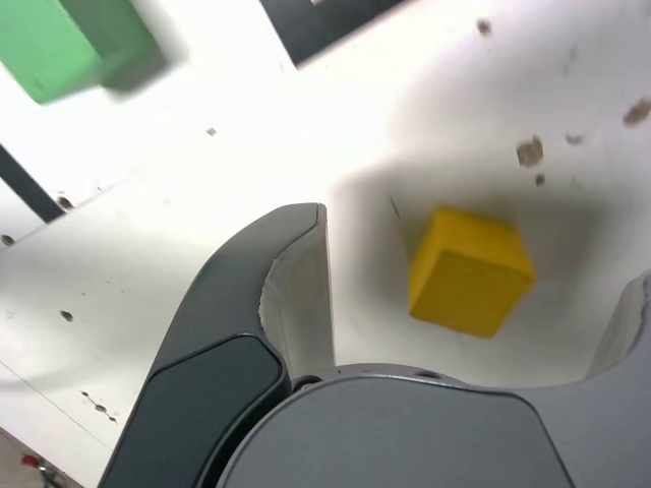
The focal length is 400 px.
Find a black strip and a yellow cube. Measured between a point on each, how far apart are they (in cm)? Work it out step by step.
Black strip: at (51, 212), depth ≈ 24.0 cm
Yellow cube: at (471, 271), depth ≈ 16.3 cm
Offset across the image ≈ 22.9 cm
Depth offset = 24.0 - 16.3 = 7.7 cm
Total distance = √(offset across the image² + depth offset²) = √(22.9² + 7.7²) = 24.2 cm
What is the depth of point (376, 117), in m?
0.17
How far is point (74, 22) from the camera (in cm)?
13.7
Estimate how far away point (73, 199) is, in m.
0.23
